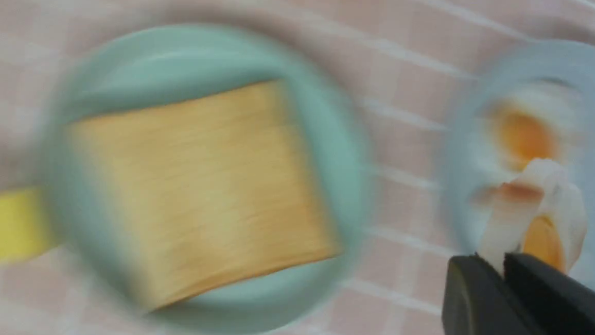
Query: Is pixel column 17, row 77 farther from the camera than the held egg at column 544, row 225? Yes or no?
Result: Yes.
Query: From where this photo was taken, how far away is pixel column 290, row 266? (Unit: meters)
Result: Approx. 0.277 meters.
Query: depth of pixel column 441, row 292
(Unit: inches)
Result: Approx. 12.5 inches.
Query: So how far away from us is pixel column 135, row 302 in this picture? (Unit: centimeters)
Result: Approx. 28.6 centimeters.
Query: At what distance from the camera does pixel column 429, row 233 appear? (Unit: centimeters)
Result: Approx. 31.7 centimeters.
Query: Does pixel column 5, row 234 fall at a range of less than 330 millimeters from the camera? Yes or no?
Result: Yes.
